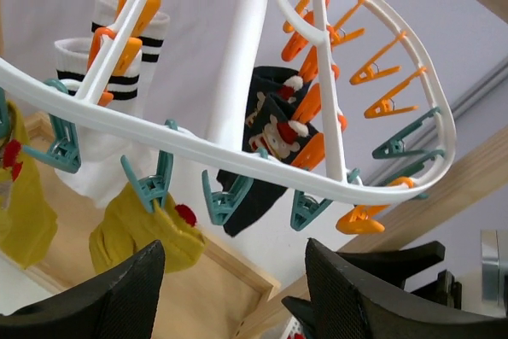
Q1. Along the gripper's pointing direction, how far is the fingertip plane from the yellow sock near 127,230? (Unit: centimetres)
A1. 8.3

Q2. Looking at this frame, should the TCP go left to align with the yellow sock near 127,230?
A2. Yes.

